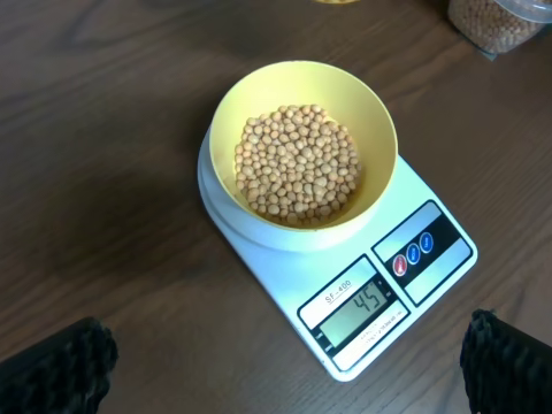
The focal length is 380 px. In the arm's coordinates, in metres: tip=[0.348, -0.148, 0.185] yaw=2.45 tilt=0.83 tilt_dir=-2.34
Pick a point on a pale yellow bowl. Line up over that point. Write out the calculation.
Pale yellow bowl: at (289, 82)
Going straight down, the gripper lands at: (265, 346)
Offset right in the picture ≈ 0.009 m
Offset up in the picture ≈ 0.175 m
Picture right, in the arm's axes = (cos(yaw), sin(yaw)) = (cos(2.45), sin(2.45)) = (-0.770, 0.638)
Picture up, in the arm's axes = (-sin(yaw), cos(yaw)) = (-0.638, -0.770)
Move = offset right × picture right + offset up × picture up = 0.009 × (-0.770, 0.638) + 0.175 × (-0.638, -0.770) = (-0.119, -0.129) m
New position = tip + move = (0.348, -0.148) + (-0.119, -0.129) = (0.229, -0.277) m
Distance to move = √((-0.119)² + (-0.129)²) = 0.176 m
Already lined up (within 0.02 m)? 0.176 ≥ 0.02, so no
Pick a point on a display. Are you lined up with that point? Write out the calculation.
Display: at (368, 300)
Going straight down, the gripper lands at: (265, 346)
Offset right in the picture ≈ 0.073 m
Offset up in the picture ≈ 0.032 m
Picture right, in the arm's axes = (cos(yaw), sin(yaw)) = (cos(2.45), sin(2.45)) = (-0.770, 0.638)
Picture up, in the arm's axes = (-sin(yaw), cos(yaw)) = (-0.638, -0.770)
Move = offset right × picture right + offset up × picture up = 0.073 × (-0.770, 0.638) + 0.032 × (-0.638, -0.770) = (-0.077, 0.022) m
New position = tip + move = (0.348, -0.148) + (-0.077, 0.022) = (0.271, -0.126) m
Distance to move = √((-0.077)² + 0.022²) = 0.080 m
Lined up (within 0.02 m)? 0.080 ≥ 0.02, so no
